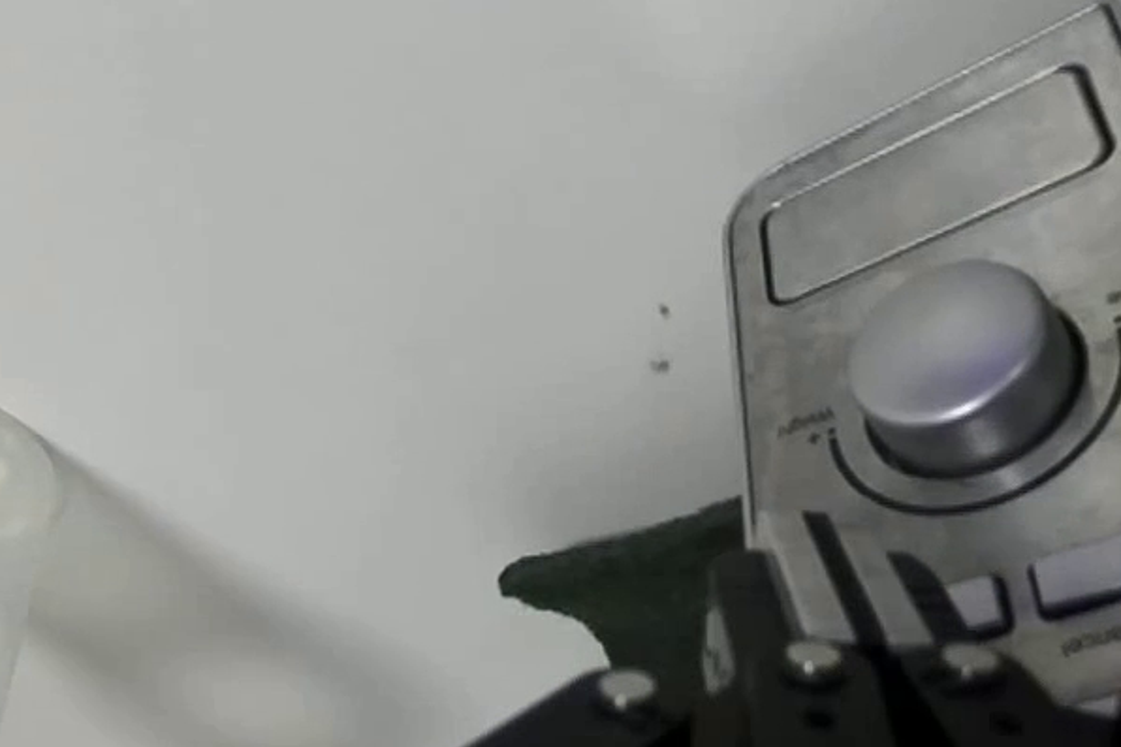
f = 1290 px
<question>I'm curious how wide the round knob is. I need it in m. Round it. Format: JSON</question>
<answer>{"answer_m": 0.03}</answer>
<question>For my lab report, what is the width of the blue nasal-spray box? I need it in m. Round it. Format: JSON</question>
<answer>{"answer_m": null}</answer>
